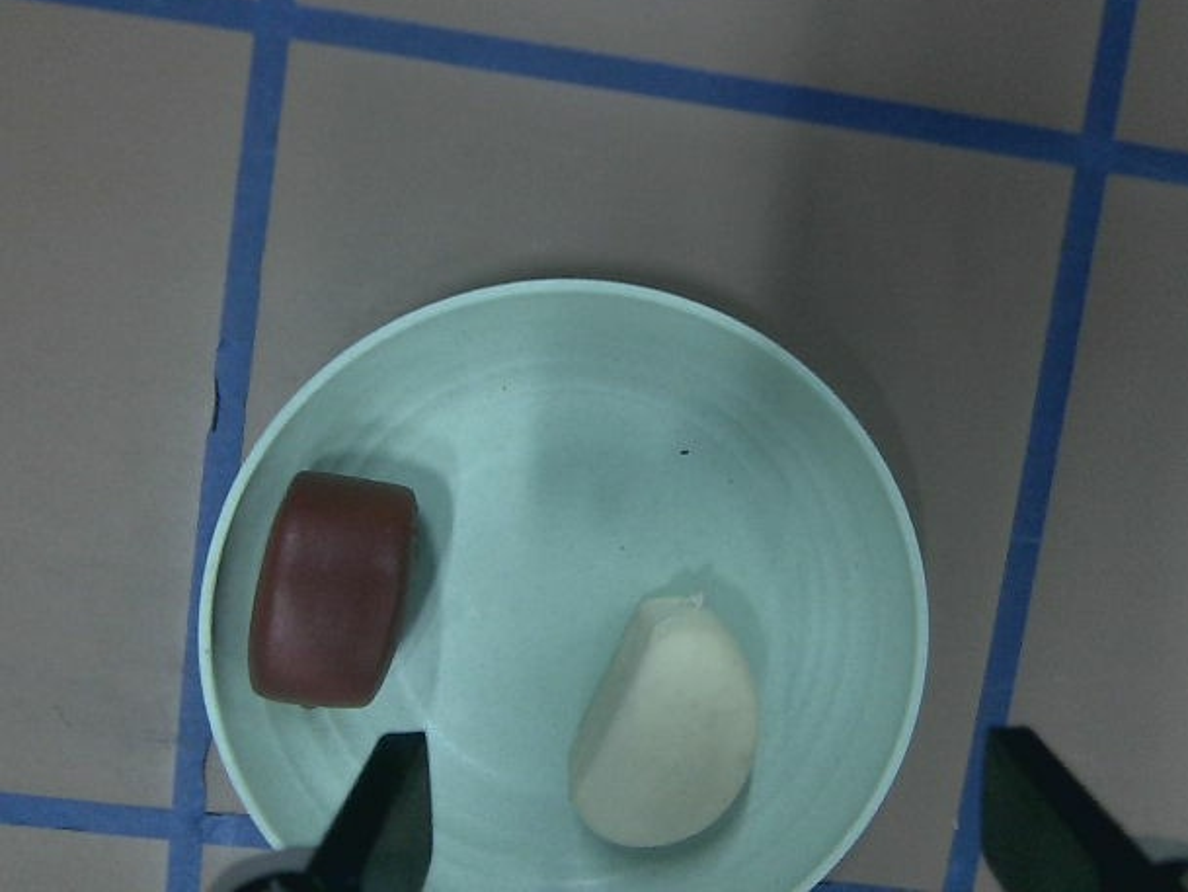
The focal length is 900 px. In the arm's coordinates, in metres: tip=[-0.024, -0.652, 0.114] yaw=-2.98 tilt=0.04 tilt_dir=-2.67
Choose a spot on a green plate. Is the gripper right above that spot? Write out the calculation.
Green plate: at (605, 444)
Going straight down, the gripper lands at: (659, 600)
Error right in the picture ≈ -0.014 m
Error up in the picture ≈ 0.042 m
Picture right, in the arm's axes = (cos(yaw), sin(yaw)) = (cos(-2.98), sin(-2.98)) = (-0.987, -0.161)
Picture up, in the arm's axes = (-sin(yaw), cos(yaw)) = (0.161, -0.987)
Move = error right × picture right + error up × picture up = -0.014 × (-0.987, -0.161) + 0.042 × (0.161, -0.987) = (0.021, -0.039) m
Target = tip + move = (-0.024, -0.652) + (0.021, -0.039) = (-0.003, -0.691) m
Length of the move = √(0.021² + (-0.039)²) = 0.044 m
Lined up (within 0.02 m)? 0.044 ≥ 0.02, so no
